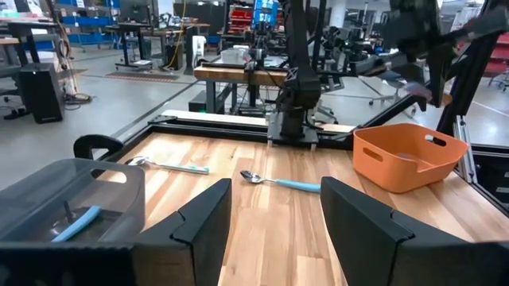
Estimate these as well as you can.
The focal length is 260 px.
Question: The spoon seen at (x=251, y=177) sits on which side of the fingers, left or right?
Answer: In the photo, the spoon seen at (x=251, y=177) is found to the left of the gripper.

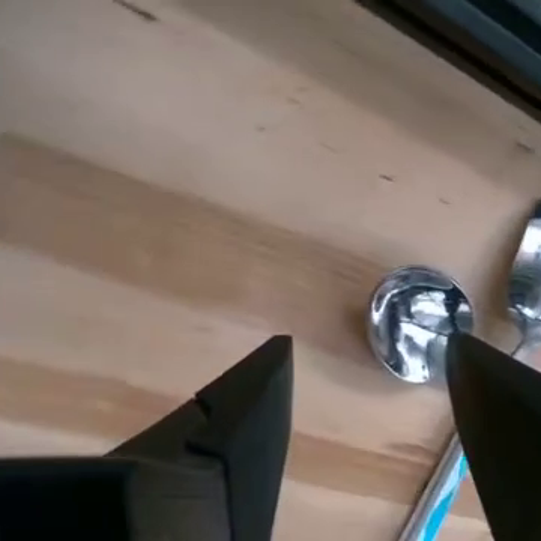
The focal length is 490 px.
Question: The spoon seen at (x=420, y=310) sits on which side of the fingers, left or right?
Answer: In the photo, the spoon seen at (x=420, y=310) is found to the right of the gripper.

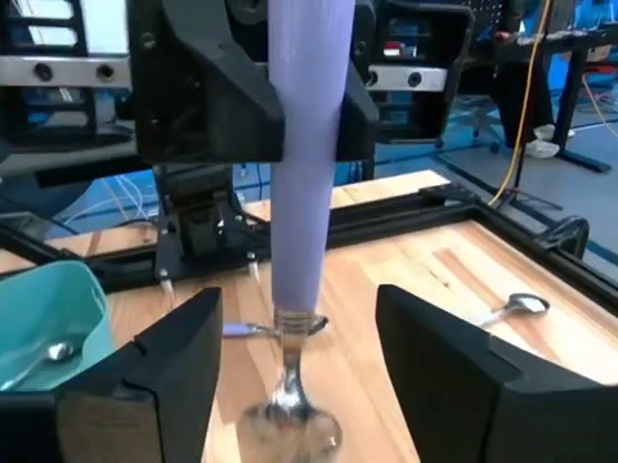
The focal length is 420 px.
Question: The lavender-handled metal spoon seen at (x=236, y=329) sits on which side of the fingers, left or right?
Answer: In the photo, the lavender-handled metal spoon seen at (x=236, y=329) is found to the left of the gripper.

